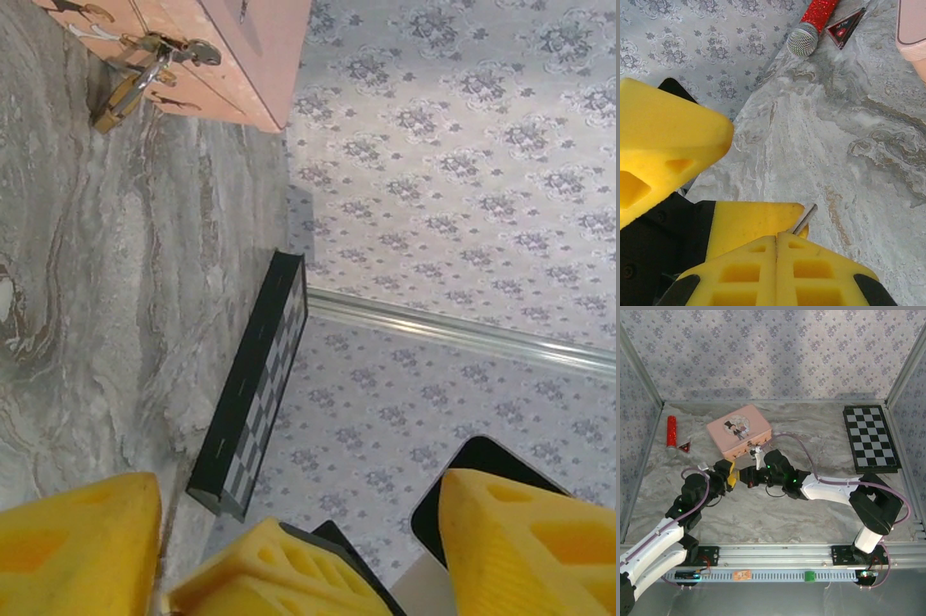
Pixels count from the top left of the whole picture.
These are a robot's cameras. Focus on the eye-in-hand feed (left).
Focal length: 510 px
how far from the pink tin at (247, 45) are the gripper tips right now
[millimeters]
226

